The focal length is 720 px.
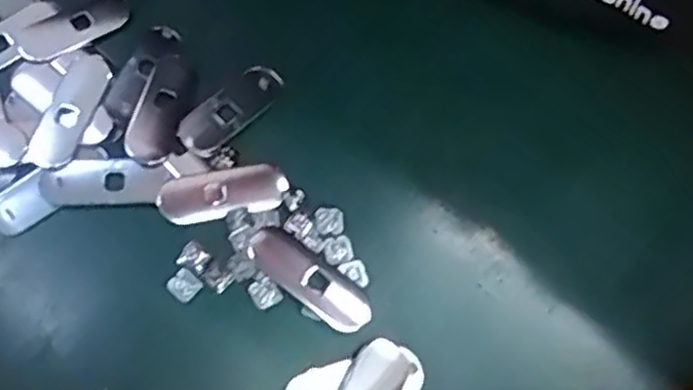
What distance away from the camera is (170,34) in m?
0.299

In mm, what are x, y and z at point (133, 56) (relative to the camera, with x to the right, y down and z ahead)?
(-91, -59, 291)

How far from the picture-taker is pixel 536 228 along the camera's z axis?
11.89 inches

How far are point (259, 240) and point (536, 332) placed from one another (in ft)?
0.353

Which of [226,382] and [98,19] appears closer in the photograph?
[226,382]

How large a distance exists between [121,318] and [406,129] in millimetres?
140

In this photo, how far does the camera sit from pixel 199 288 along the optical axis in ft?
0.883

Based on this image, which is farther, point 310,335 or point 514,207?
point 514,207

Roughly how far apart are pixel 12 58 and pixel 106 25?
0.139 ft

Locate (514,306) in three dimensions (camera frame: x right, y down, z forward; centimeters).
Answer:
(6.1, 4.1, 29.1)

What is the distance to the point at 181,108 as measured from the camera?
11.35 inches

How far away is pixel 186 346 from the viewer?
10.31 inches

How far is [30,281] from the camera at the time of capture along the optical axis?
0.859ft

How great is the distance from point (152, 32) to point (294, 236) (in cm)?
10.8

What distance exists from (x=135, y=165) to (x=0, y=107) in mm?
63

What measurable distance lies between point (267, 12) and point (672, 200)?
0.601 ft

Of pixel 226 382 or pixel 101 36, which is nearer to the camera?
pixel 226 382

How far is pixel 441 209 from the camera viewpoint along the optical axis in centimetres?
30.1

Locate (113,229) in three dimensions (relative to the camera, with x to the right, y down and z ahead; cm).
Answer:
(-9.1, 1.4, 27.0)

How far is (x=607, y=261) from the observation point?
0.991 ft

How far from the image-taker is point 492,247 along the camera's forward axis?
11.71 inches
